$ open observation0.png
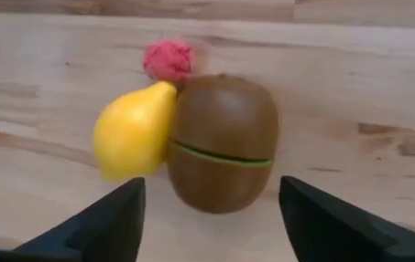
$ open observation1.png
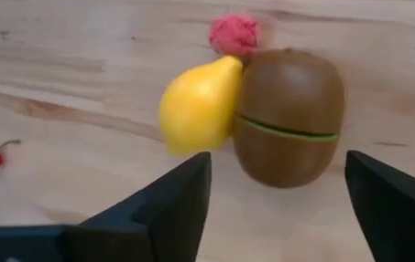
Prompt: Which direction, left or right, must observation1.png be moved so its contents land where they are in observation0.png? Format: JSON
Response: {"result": "left"}

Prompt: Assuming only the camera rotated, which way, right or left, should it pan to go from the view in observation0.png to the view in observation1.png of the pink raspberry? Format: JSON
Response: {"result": "left"}

